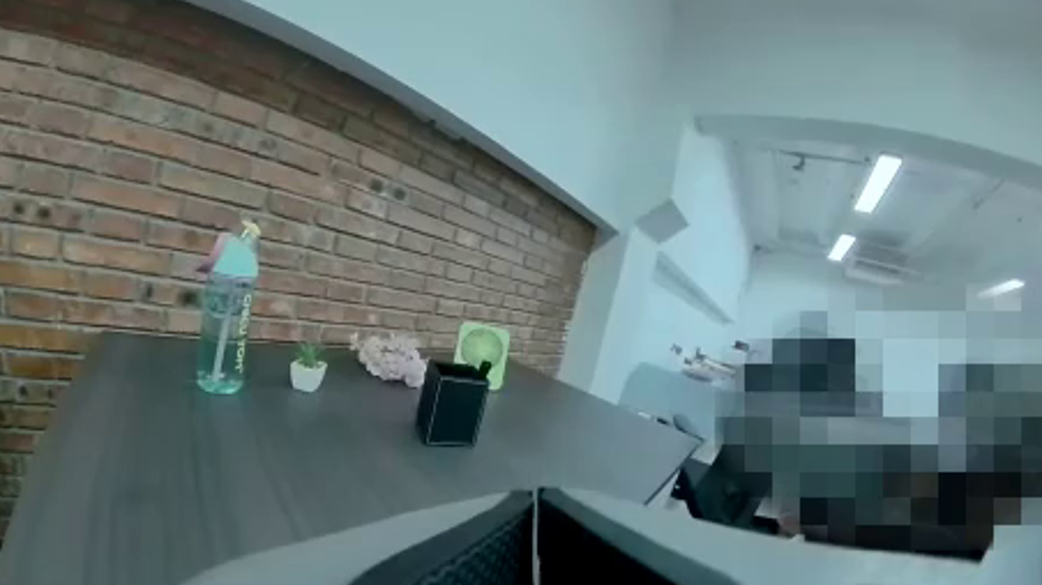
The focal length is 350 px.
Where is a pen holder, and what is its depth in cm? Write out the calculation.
Location: (450, 399)
Edges: (421, 399), (483, 410)
Apparent size = sqrt((483 - 421)**2 + (410 - 399)**2) = 63 px
Physical size ~ 10.0 cm
Distance from the camera = focal length * physical size / apparent size = 350 * 10.0 / 63 = 55.6 cm
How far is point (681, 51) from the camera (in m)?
1.608
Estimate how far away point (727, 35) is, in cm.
145.5
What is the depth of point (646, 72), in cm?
150.9
